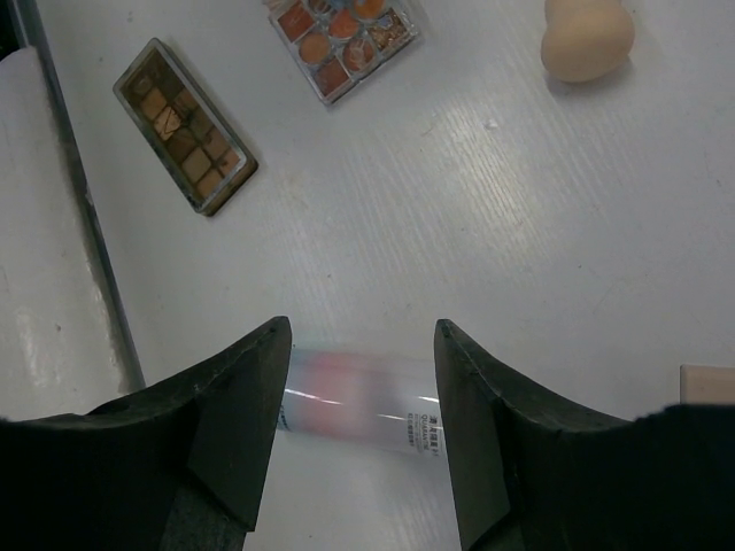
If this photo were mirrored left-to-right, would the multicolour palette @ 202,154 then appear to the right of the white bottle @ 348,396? yes
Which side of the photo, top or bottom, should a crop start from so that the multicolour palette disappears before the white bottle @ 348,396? top
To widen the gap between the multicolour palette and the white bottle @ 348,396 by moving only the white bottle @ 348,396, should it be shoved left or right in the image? right
